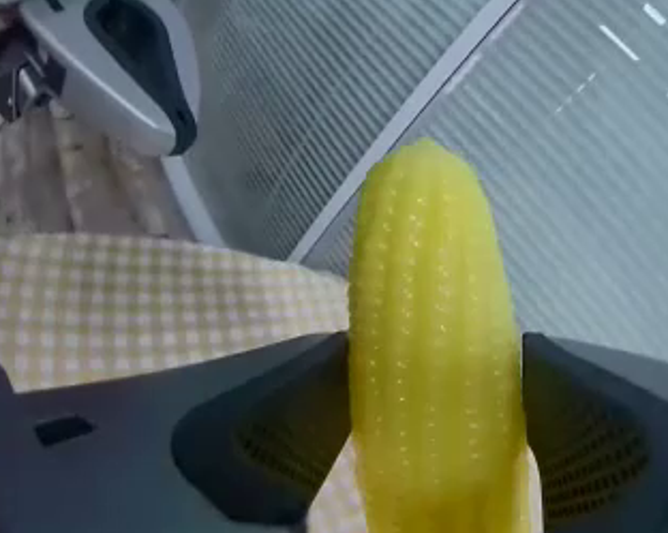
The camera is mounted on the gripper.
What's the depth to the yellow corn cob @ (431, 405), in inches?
3.0 inches.
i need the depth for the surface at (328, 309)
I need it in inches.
16.2 inches.
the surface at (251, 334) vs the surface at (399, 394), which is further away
The surface at (251, 334).
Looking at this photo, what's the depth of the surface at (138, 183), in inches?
46.7 inches.
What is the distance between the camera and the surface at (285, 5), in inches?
24.6 inches.
